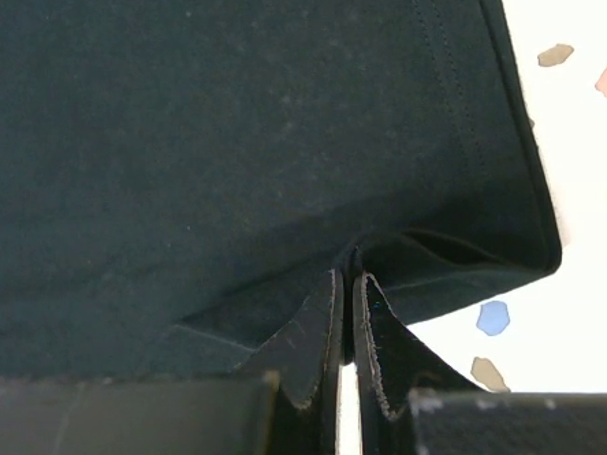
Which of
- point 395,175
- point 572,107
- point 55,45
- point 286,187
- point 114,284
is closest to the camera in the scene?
point 572,107

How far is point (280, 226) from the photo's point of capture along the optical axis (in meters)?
0.221

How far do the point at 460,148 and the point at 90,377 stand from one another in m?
0.255

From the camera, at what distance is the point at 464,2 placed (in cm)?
15.8

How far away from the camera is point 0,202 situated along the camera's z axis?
29.9 cm

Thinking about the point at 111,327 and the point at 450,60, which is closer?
the point at 450,60

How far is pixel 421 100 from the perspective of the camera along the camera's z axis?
0.176m

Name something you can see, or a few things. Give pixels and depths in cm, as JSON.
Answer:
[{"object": "hem", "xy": [453, 89], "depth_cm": 16.9}]

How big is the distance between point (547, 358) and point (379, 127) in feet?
0.342

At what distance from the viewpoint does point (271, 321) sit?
0.240 metres

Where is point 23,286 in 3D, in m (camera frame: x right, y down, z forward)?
(-0.157, 0.033, 0.318)

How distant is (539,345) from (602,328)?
23 mm

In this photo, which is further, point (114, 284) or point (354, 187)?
point (114, 284)

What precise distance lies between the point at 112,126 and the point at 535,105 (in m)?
0.176

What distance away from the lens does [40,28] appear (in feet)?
0.791

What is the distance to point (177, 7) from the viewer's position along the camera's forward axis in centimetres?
20.6

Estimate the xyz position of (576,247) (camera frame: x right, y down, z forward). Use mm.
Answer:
(90, 7, 170)

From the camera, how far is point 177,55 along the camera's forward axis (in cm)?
21.4
